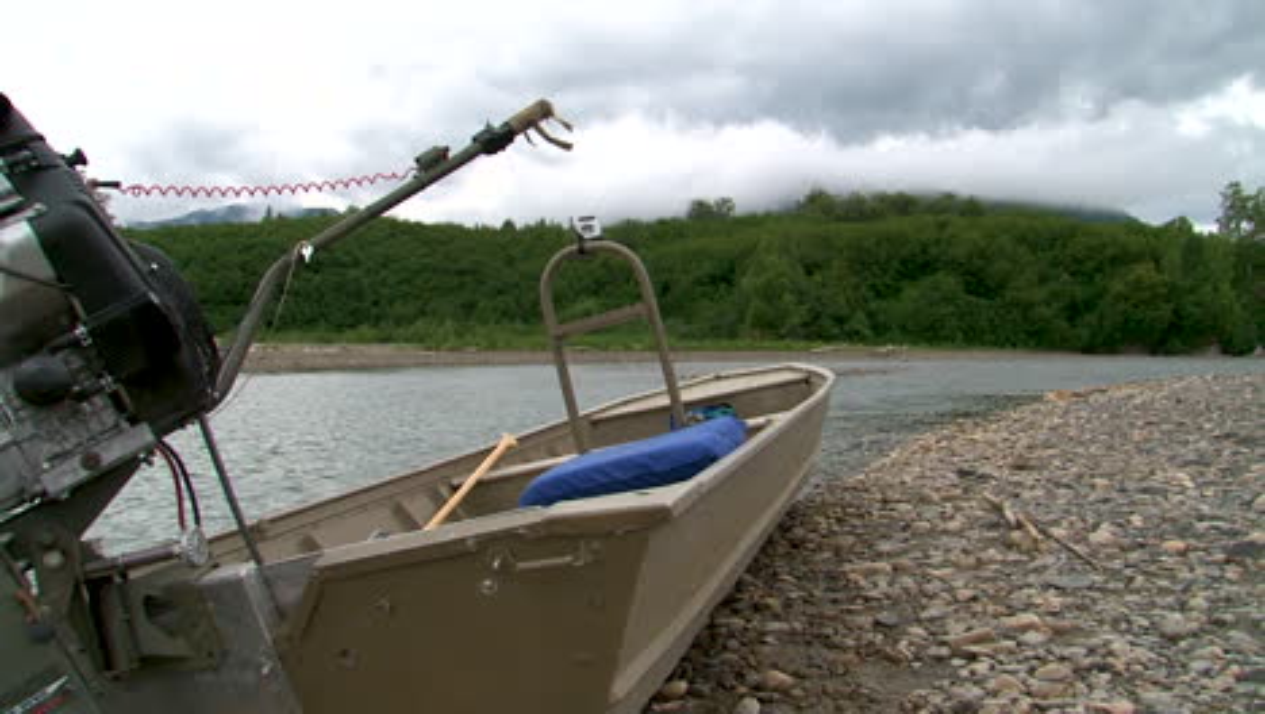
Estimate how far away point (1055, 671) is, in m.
4.262
